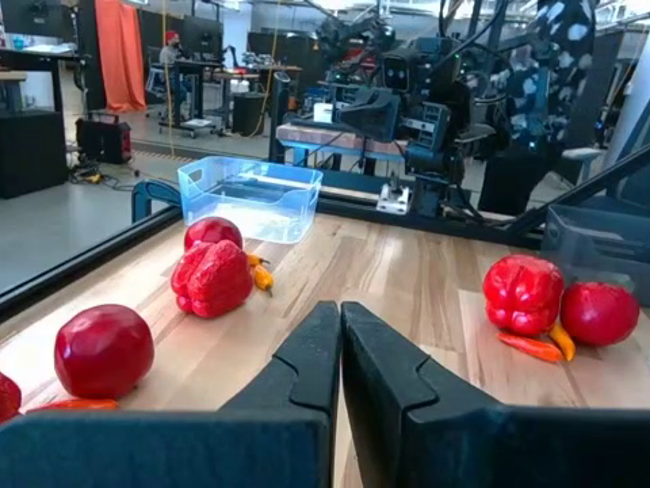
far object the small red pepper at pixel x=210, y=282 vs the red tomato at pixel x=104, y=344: the small red pepper
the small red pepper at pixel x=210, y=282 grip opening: 7 cm
